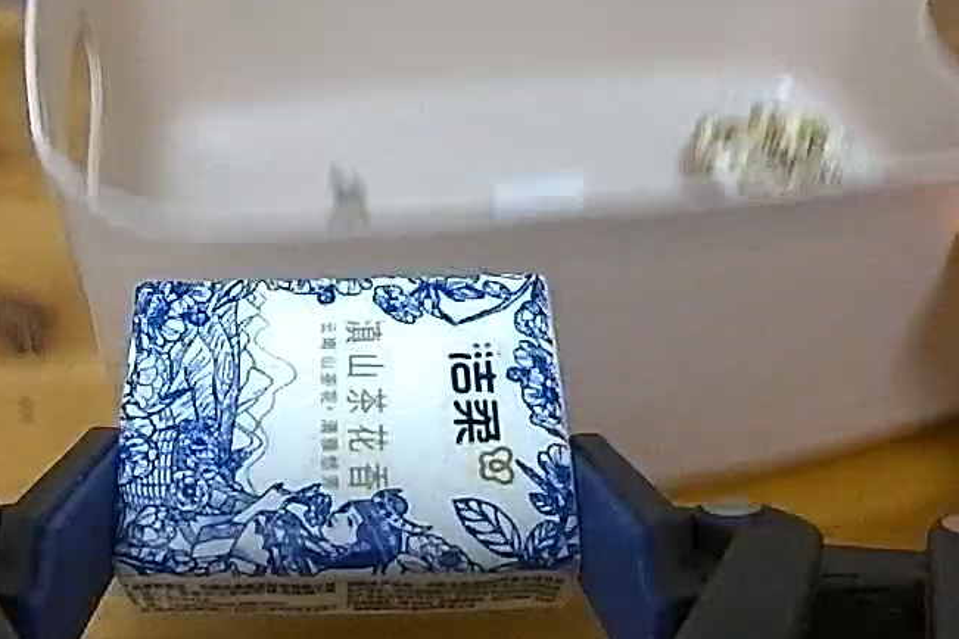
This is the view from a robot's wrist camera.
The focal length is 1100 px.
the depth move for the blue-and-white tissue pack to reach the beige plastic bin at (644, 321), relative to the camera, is farther
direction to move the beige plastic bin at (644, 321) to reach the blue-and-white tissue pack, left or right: left
